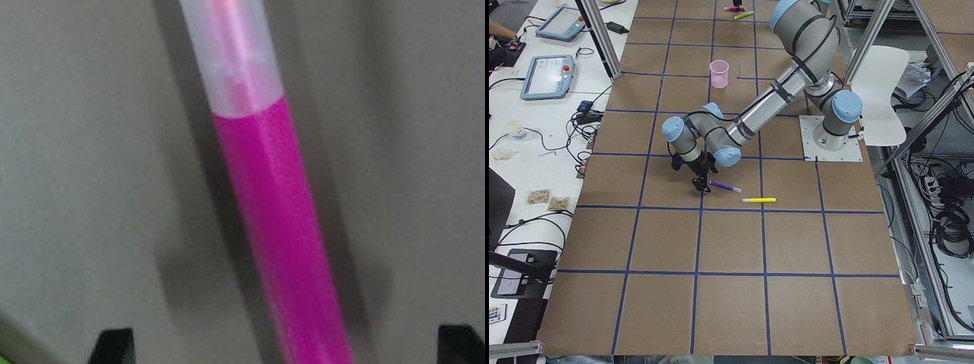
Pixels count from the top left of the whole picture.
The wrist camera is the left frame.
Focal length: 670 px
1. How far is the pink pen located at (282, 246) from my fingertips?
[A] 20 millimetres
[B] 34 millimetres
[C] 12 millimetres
B
